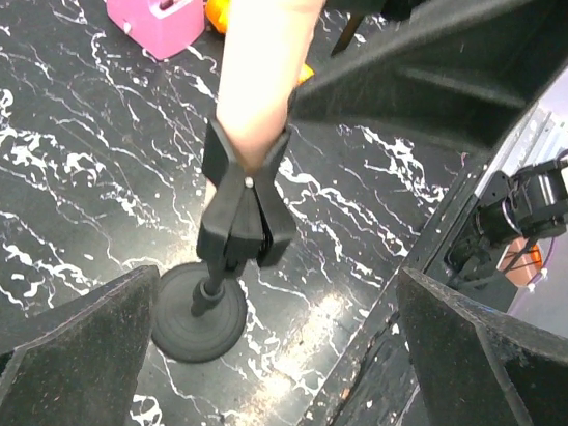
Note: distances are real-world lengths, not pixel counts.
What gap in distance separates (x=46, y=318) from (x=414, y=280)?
10.5cm

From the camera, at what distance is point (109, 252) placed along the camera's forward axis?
0.44 metres

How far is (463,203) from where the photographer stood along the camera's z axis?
0.61 meters

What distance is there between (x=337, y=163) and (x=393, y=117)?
420mm

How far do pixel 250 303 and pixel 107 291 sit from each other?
0.36 m

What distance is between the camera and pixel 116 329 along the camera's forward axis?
0.362ft

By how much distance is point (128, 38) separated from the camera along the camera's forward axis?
546mm

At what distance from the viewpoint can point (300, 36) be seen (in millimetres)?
153

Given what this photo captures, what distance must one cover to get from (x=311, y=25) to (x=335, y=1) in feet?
0.19

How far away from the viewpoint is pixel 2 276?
0.41 metres

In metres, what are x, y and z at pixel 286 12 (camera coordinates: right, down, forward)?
(0.001, -0.070, 0.144)

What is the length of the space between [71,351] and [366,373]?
1.471 ft

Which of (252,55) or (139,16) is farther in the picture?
(139,16)

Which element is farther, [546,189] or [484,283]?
[484,283]

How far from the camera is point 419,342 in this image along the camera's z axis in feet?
0.41

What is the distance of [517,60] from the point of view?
5.60 inches

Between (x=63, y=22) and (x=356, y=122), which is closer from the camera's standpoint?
(x=356, y=122)

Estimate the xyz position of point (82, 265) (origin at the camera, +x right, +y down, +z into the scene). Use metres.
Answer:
(-0.216, 0.057, 0.430)

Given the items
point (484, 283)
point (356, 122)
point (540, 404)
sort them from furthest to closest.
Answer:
point (484, 283), point (356, 122), point (540, 404)

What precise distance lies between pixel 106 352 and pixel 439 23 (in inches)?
5.24

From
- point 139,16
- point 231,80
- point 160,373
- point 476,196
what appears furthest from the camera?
point 476,196

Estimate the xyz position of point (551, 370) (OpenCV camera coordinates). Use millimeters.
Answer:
(44, 26, 65)

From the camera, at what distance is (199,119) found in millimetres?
532
